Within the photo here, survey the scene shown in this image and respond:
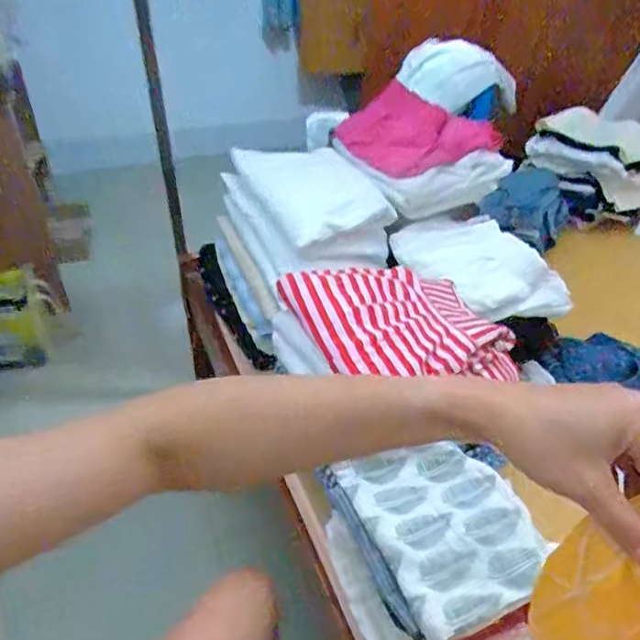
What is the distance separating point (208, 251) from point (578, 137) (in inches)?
34.41

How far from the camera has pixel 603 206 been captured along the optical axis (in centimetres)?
116.3

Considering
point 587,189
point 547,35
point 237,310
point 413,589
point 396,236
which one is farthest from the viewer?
point 547,35

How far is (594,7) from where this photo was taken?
145.0 cm

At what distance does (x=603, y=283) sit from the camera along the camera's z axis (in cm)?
108.5

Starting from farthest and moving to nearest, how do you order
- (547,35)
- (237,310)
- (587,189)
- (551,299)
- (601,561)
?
(547,35), (587,189), (237,310), (551,299), (601,561)

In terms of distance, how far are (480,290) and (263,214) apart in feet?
1.121

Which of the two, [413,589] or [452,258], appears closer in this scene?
[413,589]

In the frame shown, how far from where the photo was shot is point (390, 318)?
0.600 meters

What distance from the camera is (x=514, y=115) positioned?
160.9 cm

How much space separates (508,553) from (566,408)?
10.82 inches

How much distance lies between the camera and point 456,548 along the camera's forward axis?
1.672ft

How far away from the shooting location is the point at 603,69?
5.125ft

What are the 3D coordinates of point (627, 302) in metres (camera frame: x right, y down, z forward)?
(0.602, -0.035, 1.059)

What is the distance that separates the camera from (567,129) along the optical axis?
122.2 centimetres

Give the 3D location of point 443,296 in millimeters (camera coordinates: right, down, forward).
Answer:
(155, -29, 682)

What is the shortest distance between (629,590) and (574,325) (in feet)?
2.702

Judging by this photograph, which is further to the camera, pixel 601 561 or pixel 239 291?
pixel 239 291

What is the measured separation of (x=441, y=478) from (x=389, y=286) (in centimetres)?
22.9

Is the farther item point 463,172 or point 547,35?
point 547,35

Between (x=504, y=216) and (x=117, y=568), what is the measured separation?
0.932 meters

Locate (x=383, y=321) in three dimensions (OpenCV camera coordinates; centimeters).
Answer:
(7.0, 0.2, 59.3)

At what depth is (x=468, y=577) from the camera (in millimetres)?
495
